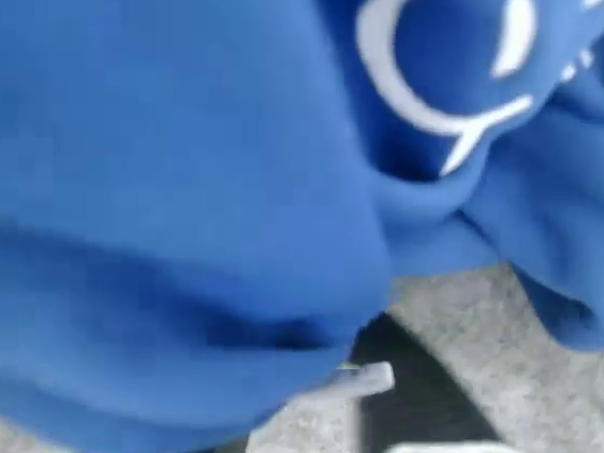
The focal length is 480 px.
> Is the spot at pixel column 598, row 281 farther from the camera than the spot at pixel column 494, row 374? Reply YES or NO.
NO
> How distant is the spot at pixel column 598, row 281 from the spot at pixel column 486, row 410, in mm?
approx. 65 mm
> Estimate depth: the spot at pixel column 486, row 410. [mm]
approx. 147 mm
> How far back from the lens is the spot at pixel column 513, row 350, in mm?
approx. 142 mm
> If I drew a straight line from the spot at pixel column 403, row 302 to the spot at pixel column 476, row 276, how long would it be, in mm?
approx. 22 mm
> What distance is there between the spot at pixel column 513, row 350 and the spot at pixel column 288, row 425, in mm?
approx. 72 mm
> How far back from the lens is the spot at pixel column 476, row 276, in mm?
approx. 135 mm
